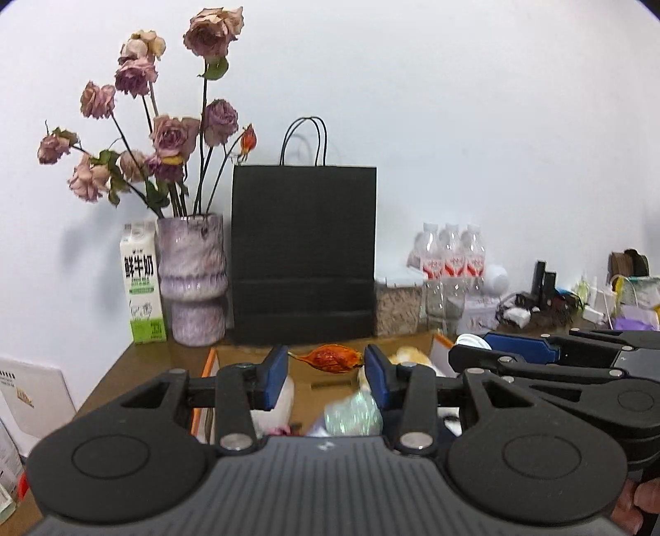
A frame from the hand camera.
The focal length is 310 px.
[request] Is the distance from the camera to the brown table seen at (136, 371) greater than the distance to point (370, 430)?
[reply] Yes.
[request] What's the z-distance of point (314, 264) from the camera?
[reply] 547 millimetres.
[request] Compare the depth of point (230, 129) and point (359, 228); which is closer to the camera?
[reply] Point (230, 129).
